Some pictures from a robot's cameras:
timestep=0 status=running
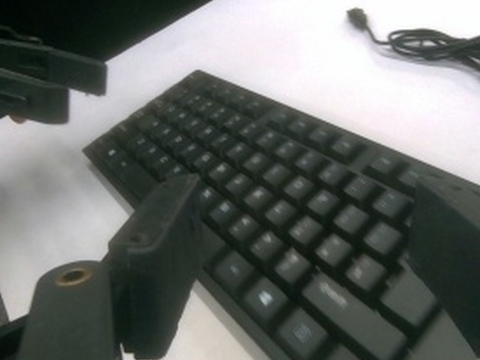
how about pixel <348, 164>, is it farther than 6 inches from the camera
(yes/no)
Yes.

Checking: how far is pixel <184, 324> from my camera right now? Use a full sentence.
The z-distance from the camera to pixel <184, 324> is 8.0 inches.

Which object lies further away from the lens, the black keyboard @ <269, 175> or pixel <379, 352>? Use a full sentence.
Comparing pixel <379, 352> and the black keyboard @ <269, 175>, the more distant object is the black keyboard @ <269, 175>.

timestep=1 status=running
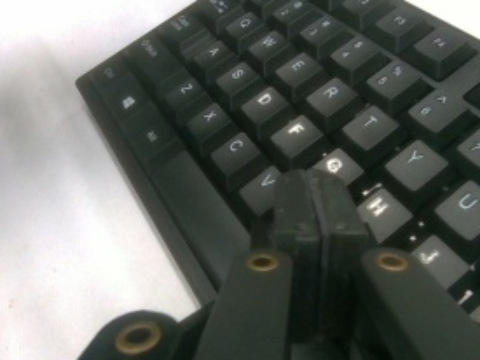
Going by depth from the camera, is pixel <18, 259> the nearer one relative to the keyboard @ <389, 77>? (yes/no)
No.

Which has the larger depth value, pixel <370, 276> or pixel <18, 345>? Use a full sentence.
Of the pair pixel <370, 276> and pixel <18, 345>, the one farther out is pixel <18, 345>.

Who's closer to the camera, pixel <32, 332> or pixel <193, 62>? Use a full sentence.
In the depth comparison of pixel <32, 332> and pixel <193, 62>, the closer one is pixel <32, 332>.

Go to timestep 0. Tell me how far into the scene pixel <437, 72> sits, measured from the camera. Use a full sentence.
Relative to the camera, pixel <437, 72> sits at a depth of 11.1 inches.

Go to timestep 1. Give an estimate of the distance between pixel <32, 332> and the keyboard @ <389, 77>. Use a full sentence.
The distance from pixel <32, 332> to the keyboard @ <389, 77> is 5.9 inches.

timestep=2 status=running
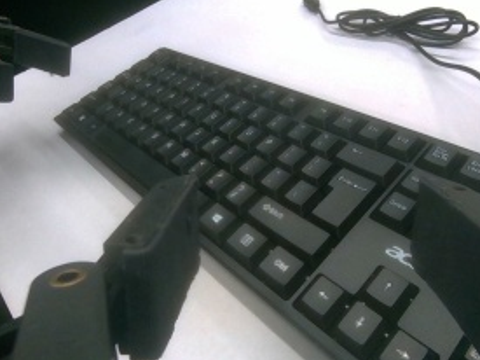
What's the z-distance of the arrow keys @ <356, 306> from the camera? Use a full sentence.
The distance from the camera to the arrow keys @ <356, 306> is 6.0 inches.

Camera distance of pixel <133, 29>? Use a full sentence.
The camera is separated from pixel <133, 29> by 20.2 inches.

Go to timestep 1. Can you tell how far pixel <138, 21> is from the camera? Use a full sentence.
The distance from the camera to pixel <138, 21> comes out to 8.6 inches.

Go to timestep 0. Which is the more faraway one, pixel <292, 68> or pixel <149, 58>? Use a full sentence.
Out of pixel <292, 68> and pixel <149, 58>, the one further from the camera is pixel <149, 58>.

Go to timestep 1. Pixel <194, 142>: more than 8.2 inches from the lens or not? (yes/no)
No.

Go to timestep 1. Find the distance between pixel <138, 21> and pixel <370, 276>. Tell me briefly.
Straight-line distance, pixel <138, 21> to pixel <370, 276>: 8.1 inches.

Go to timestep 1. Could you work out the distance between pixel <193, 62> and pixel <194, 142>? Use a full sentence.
Measured in 3D, the distance from pixel <193, 62> to pixel <194, 142> is 1.6 inches.

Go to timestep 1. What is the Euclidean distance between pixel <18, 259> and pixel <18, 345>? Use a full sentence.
Between pixel <18, 259> and pixel <18, 345>, the distance is 1.3 inches.

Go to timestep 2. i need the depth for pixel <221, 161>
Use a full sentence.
The z-distance from the camera to pixel <221, 161> is 9.4 inches.

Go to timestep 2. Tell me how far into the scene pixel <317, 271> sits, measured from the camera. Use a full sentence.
From where the picture was taken, pixel <317, 271> is about 6.7 inches away.

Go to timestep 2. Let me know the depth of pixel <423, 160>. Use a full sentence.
Measured from the camera, pixel <423, 160> is 7.5 inches away.

